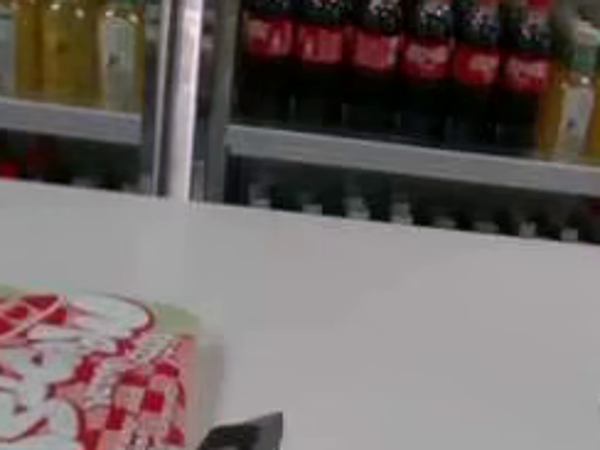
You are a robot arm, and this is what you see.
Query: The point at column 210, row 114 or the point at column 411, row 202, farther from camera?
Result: point at column 411, row 202
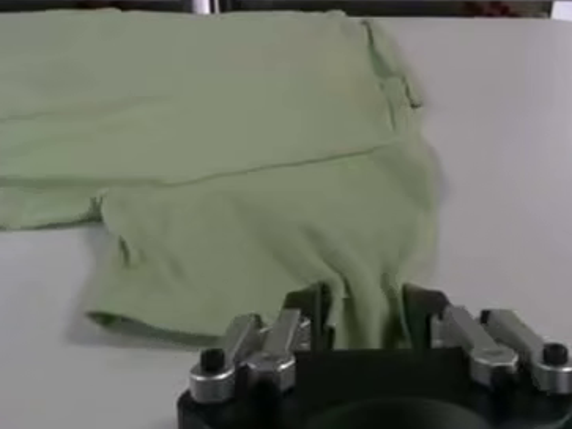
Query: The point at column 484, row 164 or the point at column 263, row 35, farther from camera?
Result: point at column 263, row 35
